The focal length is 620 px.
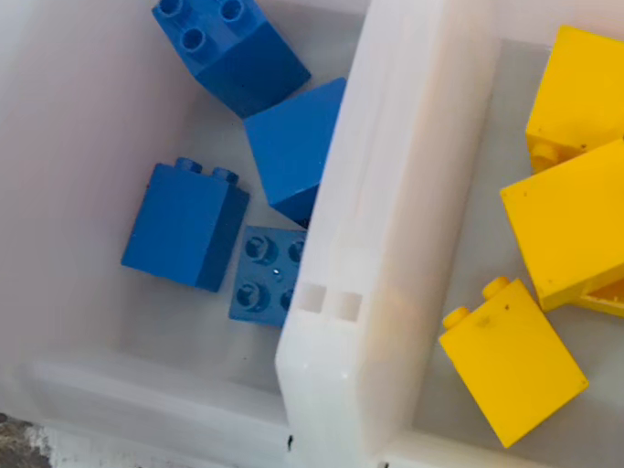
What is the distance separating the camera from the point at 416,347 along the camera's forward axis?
0.20 meters

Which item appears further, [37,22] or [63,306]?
[63,306]

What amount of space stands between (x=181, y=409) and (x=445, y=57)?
12.6 cm

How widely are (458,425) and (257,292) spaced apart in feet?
0.27

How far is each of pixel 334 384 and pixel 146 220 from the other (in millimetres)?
129

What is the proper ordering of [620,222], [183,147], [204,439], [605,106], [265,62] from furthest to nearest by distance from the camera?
1. [183,147]
2. [265,62]
3. [204,439]
4. [605,106]
5. [620,222]

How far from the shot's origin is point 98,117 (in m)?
0.24

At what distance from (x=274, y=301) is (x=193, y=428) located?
4.6 centimetres

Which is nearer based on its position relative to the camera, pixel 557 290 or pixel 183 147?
pixel 557 290

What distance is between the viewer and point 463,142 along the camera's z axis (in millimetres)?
207

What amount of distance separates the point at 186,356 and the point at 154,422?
4.9 centimetres

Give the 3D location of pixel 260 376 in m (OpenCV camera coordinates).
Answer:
(-0.016, 0.050, 0.247)

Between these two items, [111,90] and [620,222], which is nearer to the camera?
[620,222]

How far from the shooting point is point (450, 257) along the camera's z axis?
221 millimetres

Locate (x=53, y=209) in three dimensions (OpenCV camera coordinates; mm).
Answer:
(-77, -6, 234)

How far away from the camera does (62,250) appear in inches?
9.49

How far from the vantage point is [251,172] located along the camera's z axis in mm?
268

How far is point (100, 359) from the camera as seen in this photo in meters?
0.25

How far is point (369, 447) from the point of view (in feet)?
0.57

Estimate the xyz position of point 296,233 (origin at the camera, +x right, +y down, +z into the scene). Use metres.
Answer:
(-0.003, 0.000, 0.232)

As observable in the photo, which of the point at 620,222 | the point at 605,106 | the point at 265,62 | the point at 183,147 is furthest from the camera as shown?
the point at 183,147

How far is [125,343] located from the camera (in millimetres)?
271

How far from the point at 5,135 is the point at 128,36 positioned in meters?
0.06
